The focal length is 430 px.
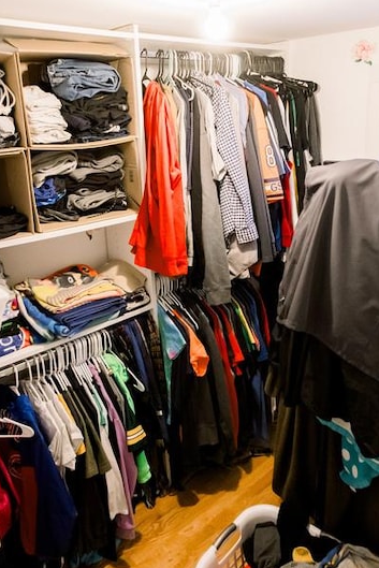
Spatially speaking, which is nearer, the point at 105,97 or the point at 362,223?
the point at 362,223

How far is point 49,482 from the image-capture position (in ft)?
5.37

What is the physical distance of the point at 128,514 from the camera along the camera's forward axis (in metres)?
1.93

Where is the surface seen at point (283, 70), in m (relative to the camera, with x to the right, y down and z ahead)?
(0.59, -1.33, 2.51)

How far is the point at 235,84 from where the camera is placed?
1.98m

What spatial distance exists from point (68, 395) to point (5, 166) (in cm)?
92

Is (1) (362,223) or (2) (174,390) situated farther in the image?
(2) (174,390)

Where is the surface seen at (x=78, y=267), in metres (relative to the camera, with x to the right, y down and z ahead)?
(-0.52, -0.09, 2.10)

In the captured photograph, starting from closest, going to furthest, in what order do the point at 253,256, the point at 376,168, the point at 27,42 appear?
the point at 376,168
the point at 27,42
the point at 253,256

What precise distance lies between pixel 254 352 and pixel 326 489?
0.75 metres

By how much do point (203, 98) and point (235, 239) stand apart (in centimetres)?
64

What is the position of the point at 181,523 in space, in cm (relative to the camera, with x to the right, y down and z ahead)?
(-2, 104, 209)

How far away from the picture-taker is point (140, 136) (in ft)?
5.81

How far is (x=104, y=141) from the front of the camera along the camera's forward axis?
1.72 metres

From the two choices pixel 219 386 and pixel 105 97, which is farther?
pixel 219 386

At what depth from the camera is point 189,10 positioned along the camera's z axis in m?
1.64

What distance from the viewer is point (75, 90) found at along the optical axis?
64.5 inches

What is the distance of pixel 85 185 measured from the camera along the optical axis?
5.86 feet

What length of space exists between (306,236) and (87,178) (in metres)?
0.99

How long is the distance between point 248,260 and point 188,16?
110 centimetres

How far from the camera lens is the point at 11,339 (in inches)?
67.9

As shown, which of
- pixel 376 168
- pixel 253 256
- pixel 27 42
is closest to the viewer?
pixel 376 168

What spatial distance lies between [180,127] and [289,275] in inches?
34.1
